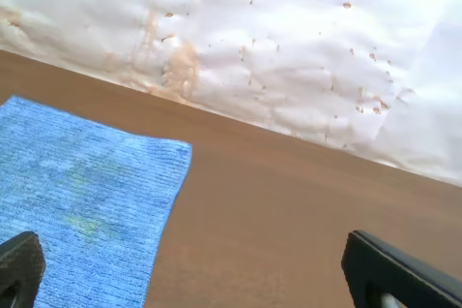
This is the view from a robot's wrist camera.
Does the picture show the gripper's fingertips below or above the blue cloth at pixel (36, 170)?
Below.
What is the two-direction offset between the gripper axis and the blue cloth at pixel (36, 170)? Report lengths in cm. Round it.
19 cm to the left, 12 cm down.
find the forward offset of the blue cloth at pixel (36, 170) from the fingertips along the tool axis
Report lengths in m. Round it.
About 0.22 m.
